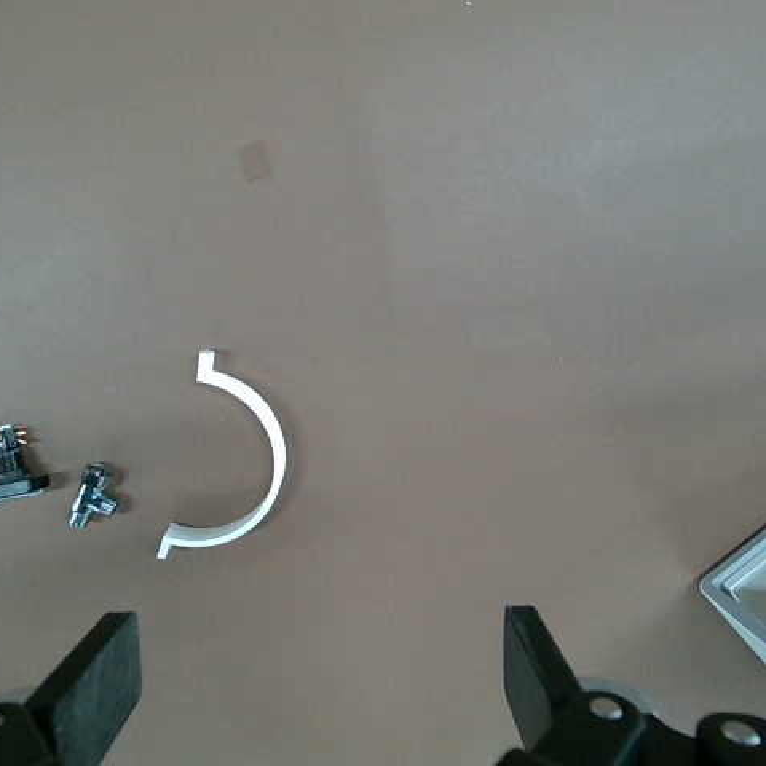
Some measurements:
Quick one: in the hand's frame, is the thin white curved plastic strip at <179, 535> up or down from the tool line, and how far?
4.1 in down
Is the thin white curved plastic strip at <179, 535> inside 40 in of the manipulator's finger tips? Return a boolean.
True
